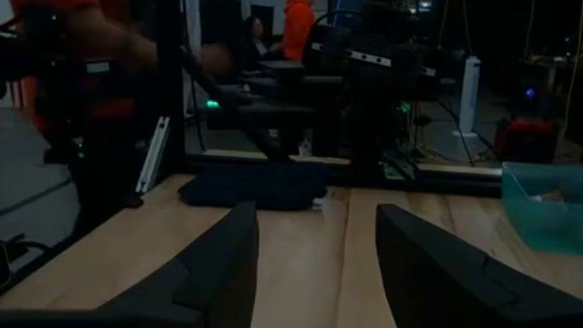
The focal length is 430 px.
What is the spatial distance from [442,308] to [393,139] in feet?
2.320

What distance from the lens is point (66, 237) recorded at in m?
0.567

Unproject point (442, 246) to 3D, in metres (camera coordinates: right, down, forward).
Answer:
(0.028, 0.015, 0.081)

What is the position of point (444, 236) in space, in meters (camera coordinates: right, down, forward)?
(0.031, 0.014, 0.087)

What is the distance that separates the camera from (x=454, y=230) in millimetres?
607

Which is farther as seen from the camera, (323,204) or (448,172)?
(448,172)

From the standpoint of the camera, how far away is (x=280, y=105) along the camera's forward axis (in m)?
1.201

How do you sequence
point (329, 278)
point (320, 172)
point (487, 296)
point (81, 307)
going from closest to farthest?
point (487, 296) → point (81, 307) → point (329, 278) → point (320, 172)

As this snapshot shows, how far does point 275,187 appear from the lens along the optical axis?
2.282 ft

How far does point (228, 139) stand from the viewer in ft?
3.350

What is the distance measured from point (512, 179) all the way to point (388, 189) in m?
0.200

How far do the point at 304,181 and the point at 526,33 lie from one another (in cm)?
524.0

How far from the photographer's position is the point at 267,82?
134.2cm

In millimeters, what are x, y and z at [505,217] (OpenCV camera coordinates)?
(323, 80, 659)

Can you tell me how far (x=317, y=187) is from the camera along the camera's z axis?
69.6cm

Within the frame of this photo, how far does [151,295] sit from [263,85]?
1316mm

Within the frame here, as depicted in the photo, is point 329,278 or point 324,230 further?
point 324,230

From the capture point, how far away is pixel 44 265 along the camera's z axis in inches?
18.95

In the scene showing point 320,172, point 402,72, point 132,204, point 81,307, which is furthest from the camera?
point 320,172

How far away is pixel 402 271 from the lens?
8.9 centimetres

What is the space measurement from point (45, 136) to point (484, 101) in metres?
5.073

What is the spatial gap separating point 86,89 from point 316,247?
2.052 feet
